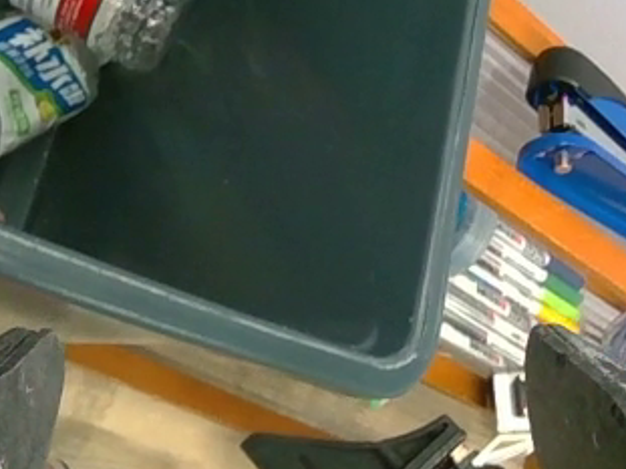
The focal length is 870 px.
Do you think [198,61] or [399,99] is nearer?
[399,99]

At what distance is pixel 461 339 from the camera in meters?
0.54

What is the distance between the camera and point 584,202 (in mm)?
422

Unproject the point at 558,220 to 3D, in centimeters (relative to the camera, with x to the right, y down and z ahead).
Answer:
(11.5, -0.7, 40.4)

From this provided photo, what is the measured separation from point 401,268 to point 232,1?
217 millimetres

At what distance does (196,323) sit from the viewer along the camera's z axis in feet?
0.70

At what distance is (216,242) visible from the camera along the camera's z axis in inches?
14.41

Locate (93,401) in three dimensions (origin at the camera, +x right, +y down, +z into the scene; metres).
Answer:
(-0.139, 0.105, 0.558)

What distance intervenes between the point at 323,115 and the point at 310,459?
9.22 inches

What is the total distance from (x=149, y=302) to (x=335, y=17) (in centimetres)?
19.5

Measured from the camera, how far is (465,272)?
54.8cm

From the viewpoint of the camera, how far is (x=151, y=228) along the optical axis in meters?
0.42

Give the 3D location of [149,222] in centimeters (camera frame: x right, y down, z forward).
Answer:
(-7.8, -0.6, 41.9)

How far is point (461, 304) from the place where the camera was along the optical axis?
0.54 meters

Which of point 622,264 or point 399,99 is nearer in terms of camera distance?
point 399,99

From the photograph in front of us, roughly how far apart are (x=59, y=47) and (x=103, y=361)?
196mm

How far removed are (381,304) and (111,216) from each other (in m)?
0.22

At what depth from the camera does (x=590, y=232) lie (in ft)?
1.38

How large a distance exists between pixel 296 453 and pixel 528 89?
0.24 m

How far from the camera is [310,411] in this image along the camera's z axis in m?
0.66
